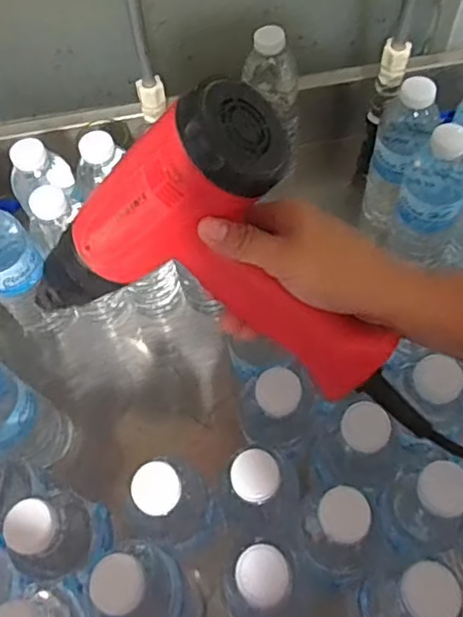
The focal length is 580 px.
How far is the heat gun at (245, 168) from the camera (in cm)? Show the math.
Edge pixels: (67, 229), (399, 341)
True size ~ 23.6 cm
Size in pixels = sqrt((399 - 67)**2 + (341 - 229)**2) = 350 px
Distance from the camera = focal length * true size / size in pixels = 580 * 23.6 / 350 = 39.1 cm
